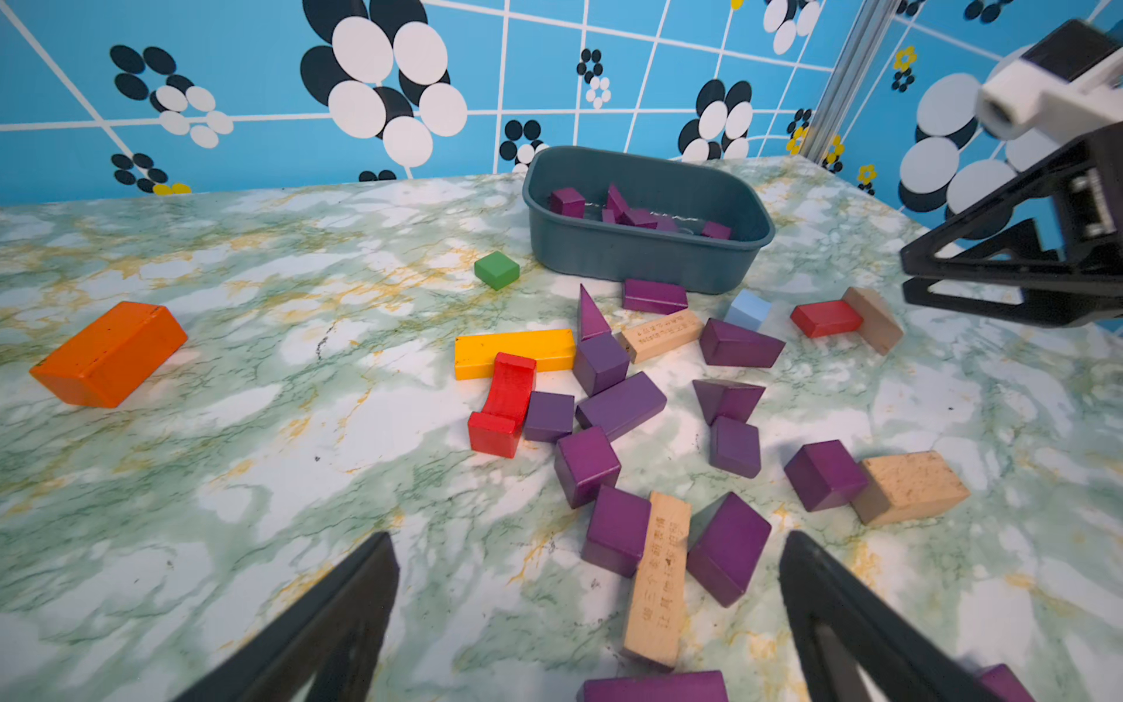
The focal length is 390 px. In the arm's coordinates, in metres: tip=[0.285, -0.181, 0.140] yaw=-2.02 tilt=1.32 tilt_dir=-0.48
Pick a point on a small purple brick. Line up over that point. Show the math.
Small purple brick: pixel (614, 539)
Going straight down, the gripper lands at: (547, 673)
Offset right in the picture ≈ 0.031 m
Offset up in the picture ≈ 0.047 m
Picture right, in the arm's axes = (cos(yaw), sin(yaw)) = (cos(-2.02), sin(-2.02)) = (-0.434, -0.901)
Picture up, in the arm's axes = (-sin(yaw), cos(yaw)) = (0.901, -0.434)
Move = offset right × picture right + offset up × picture up = 0.031 × (-0.434, -0.901) + 0.047 × (0.901, -0.434) = (0.029, -0.048) m
New position = tip + move = (0.285, -0.181) + (0.029, -0.048) = (0.314, -0.229) m
Length of the move = √(0.029² + (-0.048)²) = 0.056 m
Lined up to begin with (within 0.02 m)? 0.056 ≥ 0.02, so no
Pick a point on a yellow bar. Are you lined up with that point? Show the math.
Yellow bar: pixel (551, 347)
Going straight down, the gripper lands at: (547, 673)
Offset right in the picture ≈ -0.009 m
Offset up in the picture ≈ 0.183 m
Picture right, in the arm's axes = (cos(yaw), sin(yaw)) = (cos(-2.02), sin(-2.02)) = (-0.434, -0.901)
Picture up, in the arm's axes = (-sin(yaw), cos(yaw)) = (0.901, -0.434)
Move = offset right × picture right + offset up × picture up = -0.009 × (-0.434, -0.901) + 0.183 × (0.901, -0.434) = (0.169, -0.071) m
New position = tip + move = (0.285, -0.181) + (0.169, -0.071) = (0.454, -0.252) m
Length of the move = √(0.169² + (-0.071)²) = 0.183 m
Lined up (within 0.02 m)? 0.183 ≥ 0.02, so no
